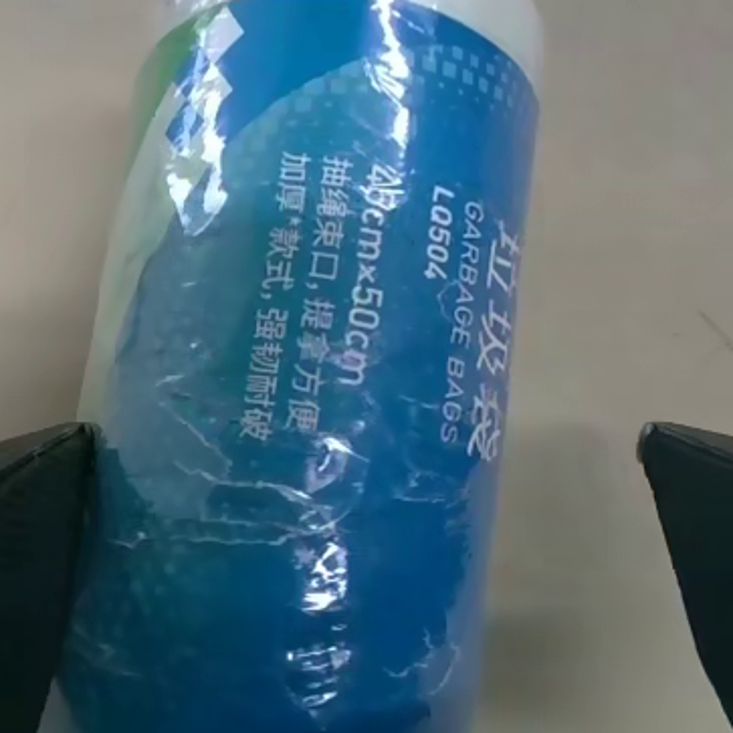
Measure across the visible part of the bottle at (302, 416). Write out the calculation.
Real span ≈ 4.8 cm
Edges: (84, 393), (502, 438)
Span in the image = √((502 − 84)² + (438 − 393)²) = 420 px
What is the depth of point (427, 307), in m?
0.08
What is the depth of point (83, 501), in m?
0.09
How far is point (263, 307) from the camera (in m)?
0.08
